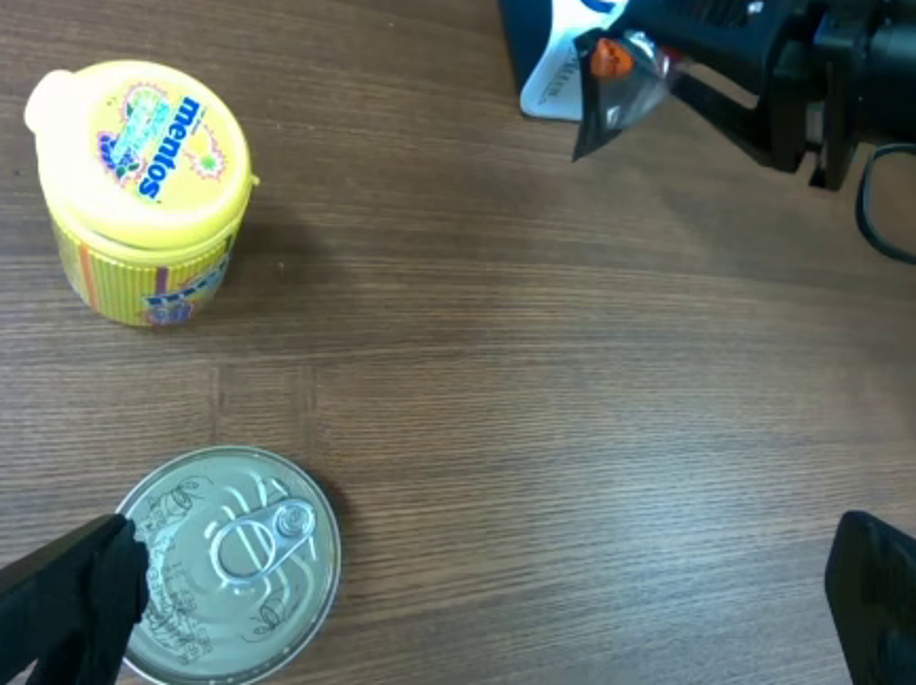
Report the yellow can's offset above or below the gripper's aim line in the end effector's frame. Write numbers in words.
Three centimetres up.
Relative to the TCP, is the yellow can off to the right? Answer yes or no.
No.
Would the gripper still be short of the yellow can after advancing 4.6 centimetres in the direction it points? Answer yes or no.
Yes.
